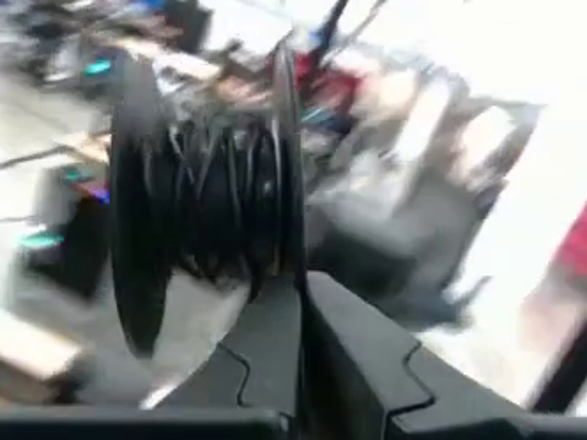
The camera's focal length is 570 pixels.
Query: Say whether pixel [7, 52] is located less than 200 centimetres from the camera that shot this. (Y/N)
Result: N
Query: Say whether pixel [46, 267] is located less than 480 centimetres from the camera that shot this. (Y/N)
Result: Y
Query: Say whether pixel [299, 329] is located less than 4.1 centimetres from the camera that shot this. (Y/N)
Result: N
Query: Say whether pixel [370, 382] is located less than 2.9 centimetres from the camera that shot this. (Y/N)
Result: N
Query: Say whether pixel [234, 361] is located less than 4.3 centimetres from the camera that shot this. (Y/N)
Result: N
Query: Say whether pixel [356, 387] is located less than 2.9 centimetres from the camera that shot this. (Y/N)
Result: N
